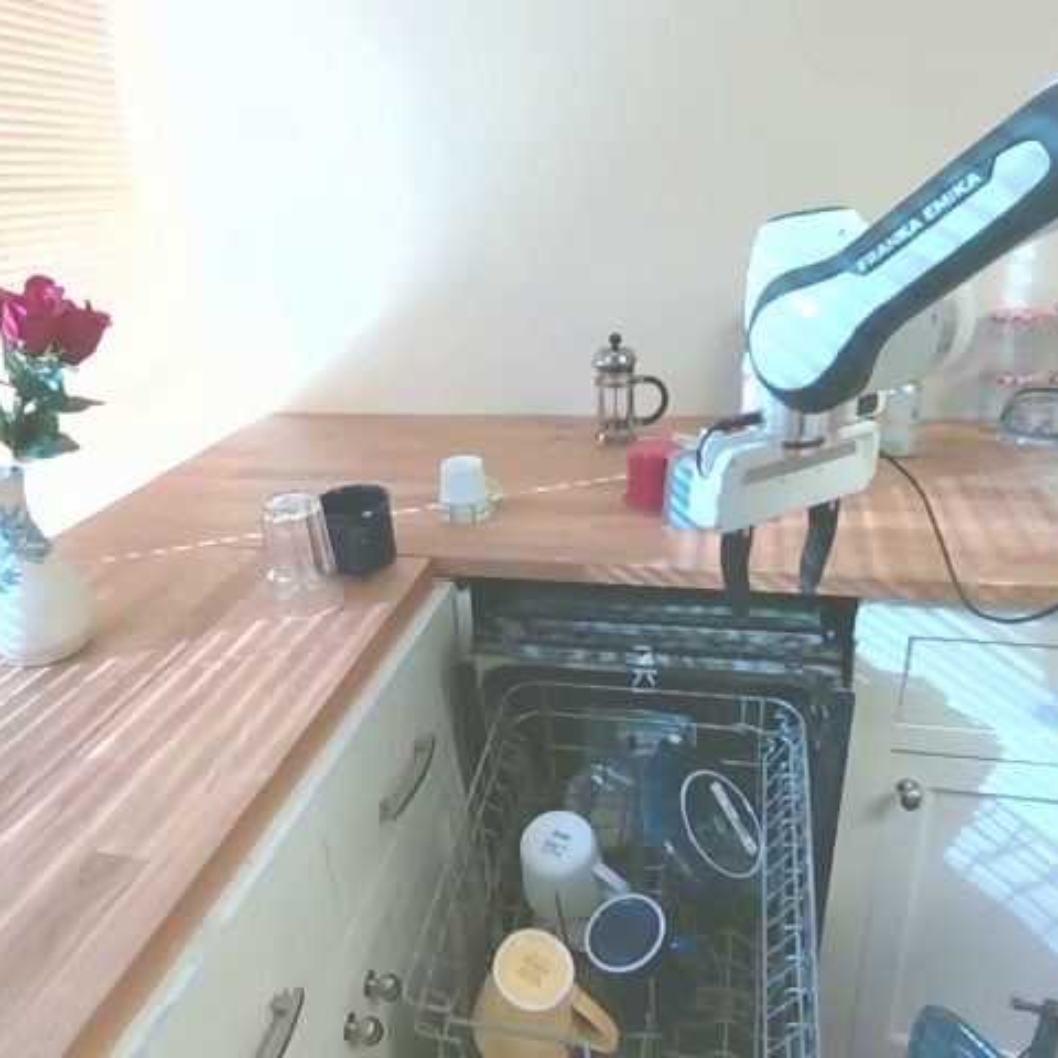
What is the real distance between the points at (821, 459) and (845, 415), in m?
0.05
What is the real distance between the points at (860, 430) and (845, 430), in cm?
2.2
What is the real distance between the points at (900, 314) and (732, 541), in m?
0.28
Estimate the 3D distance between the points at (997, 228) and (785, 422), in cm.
25.2
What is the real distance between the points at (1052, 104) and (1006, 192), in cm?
4.6
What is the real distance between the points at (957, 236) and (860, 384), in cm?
11.4
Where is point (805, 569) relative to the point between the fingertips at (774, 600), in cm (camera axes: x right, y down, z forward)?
3.3, -2.9, 1.0
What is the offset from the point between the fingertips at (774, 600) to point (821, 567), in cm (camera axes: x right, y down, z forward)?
4.4, -3.2, -0.1
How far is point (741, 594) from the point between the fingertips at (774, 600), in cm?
5.8
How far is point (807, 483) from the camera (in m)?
0.78
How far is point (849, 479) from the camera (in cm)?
80.1
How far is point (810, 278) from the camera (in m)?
0.58
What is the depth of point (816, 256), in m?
0.67
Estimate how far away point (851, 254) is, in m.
0.56
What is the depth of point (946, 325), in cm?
61.8
